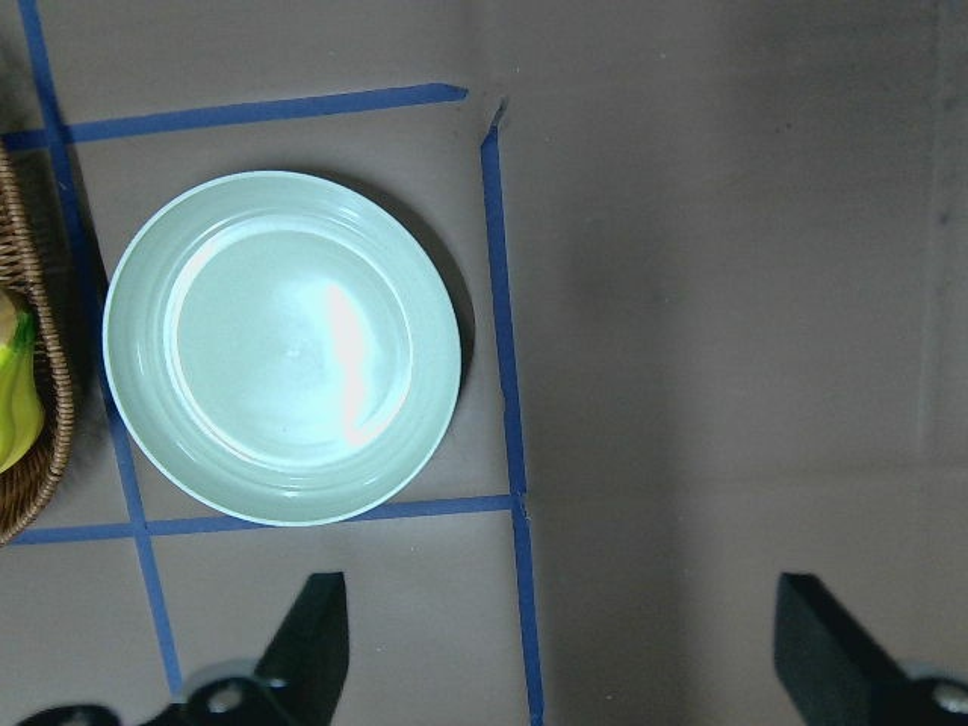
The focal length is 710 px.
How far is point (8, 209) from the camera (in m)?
0.357
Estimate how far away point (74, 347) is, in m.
0.421
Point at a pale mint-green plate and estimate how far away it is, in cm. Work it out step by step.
Pixel: (283, 347)
Endpoints: (103, 347), (459, 347)
Size in pixels = 459 − 103 = 356 px
Real size ≈ 19.7 cm
Distance from the camera = focal length × real size / size in pixels = 710 × 19.7 / 356 = 39.3 cm
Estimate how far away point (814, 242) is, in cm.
39.2
